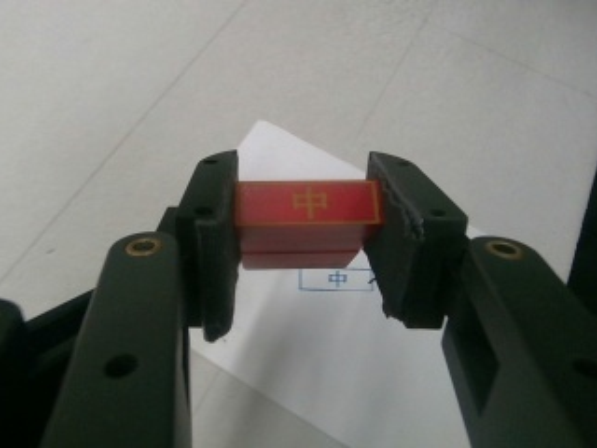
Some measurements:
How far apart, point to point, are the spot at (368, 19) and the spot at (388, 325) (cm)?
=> 16.7
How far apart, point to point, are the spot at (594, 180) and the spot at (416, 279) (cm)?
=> 17.6
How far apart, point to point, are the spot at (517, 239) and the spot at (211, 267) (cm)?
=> 15.4
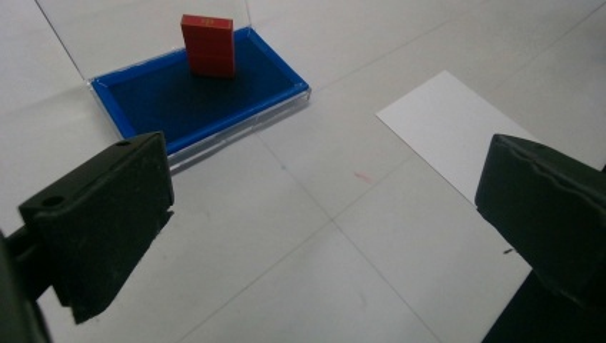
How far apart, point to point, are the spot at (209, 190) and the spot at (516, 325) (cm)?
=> 20.5
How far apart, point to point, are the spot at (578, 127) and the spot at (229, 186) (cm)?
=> 31.6
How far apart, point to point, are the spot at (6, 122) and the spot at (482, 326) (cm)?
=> 32.9
